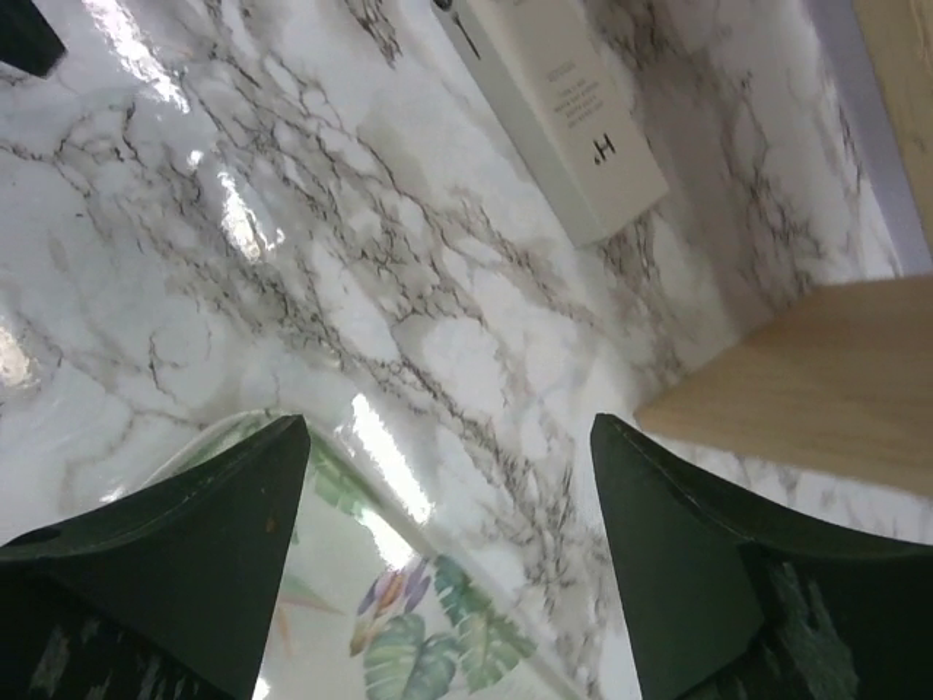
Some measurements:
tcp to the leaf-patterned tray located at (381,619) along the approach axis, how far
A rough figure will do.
Estimated 1 centimeter.

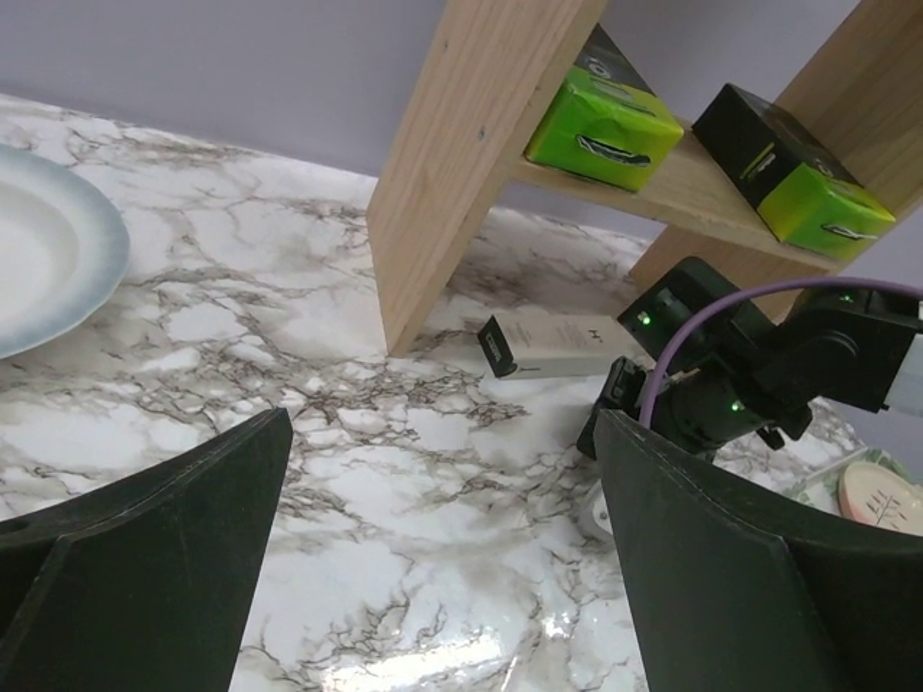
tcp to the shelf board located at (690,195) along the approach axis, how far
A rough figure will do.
Estimated 32 centimeters.

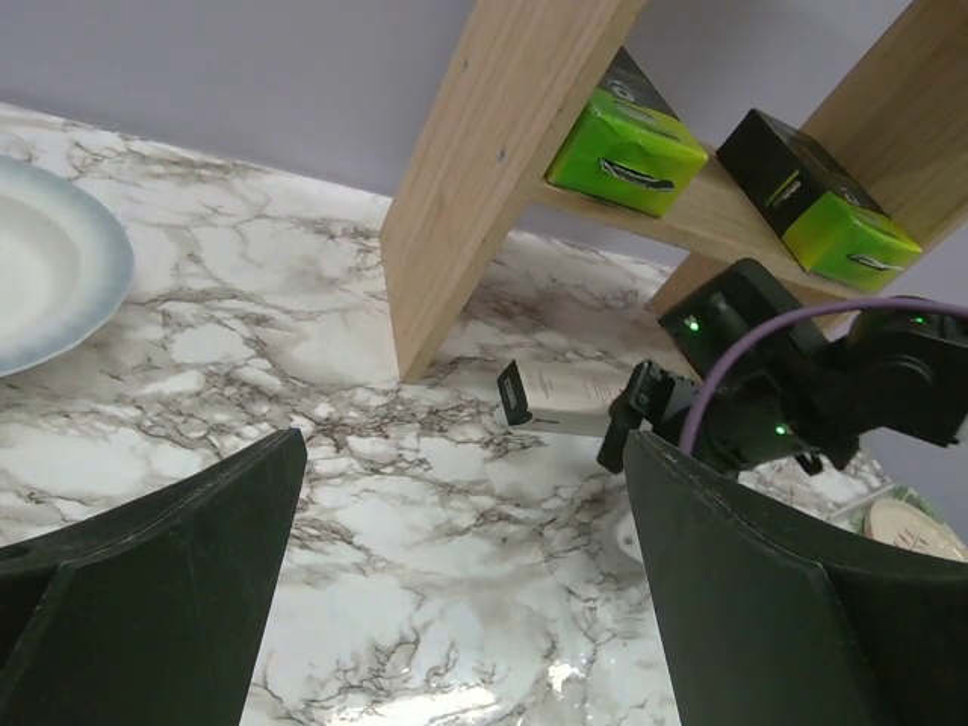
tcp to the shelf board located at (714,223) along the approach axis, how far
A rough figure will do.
Estimated 31 centimeters.

